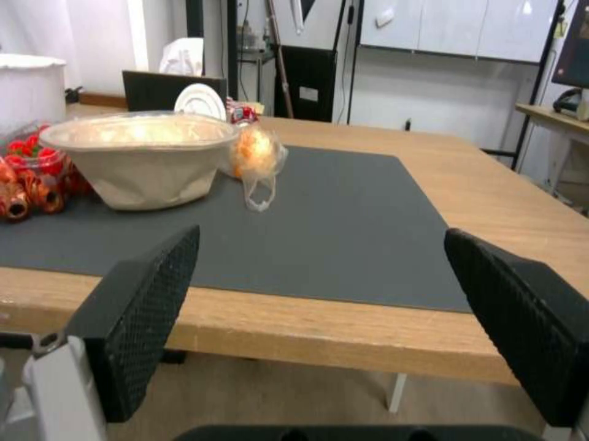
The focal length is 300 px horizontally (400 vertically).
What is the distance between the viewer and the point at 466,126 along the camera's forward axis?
2912 millimetres

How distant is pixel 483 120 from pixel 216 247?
330.8 cm

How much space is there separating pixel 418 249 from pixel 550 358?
244 mm

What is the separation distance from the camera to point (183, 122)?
409 mm

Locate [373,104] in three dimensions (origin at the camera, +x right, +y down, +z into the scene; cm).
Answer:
(73.9, -85.5, 286.6)

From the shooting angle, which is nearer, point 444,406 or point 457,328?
point 457,328

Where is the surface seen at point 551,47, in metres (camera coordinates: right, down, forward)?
(2.010, -1.040, 2.333)

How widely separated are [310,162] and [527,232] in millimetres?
316

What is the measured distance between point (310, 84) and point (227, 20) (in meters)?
1.46

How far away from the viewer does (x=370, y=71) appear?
9.075 feet

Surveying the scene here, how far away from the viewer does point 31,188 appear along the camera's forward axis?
1.026ft

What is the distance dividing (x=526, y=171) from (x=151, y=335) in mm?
3364

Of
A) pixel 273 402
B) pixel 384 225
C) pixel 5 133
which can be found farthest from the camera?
pixel 273 402

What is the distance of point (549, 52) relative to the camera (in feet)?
7.70

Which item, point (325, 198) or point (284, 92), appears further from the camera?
point (284, 92)

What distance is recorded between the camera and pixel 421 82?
278.6 cm

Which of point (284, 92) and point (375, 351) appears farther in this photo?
point (284, 92)

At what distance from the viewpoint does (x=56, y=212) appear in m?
0.33

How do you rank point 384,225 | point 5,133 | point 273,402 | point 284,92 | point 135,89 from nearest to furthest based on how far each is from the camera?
point 384,225
point 5,133
point 135,89
point 273,402
point 284,92

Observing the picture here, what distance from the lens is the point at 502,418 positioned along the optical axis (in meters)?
1.06

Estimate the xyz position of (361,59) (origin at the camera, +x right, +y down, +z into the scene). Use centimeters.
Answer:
(59.2, -112.9, 273.0)

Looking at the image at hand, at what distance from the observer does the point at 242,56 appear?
1.73 meters

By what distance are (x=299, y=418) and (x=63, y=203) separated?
35.19 inches
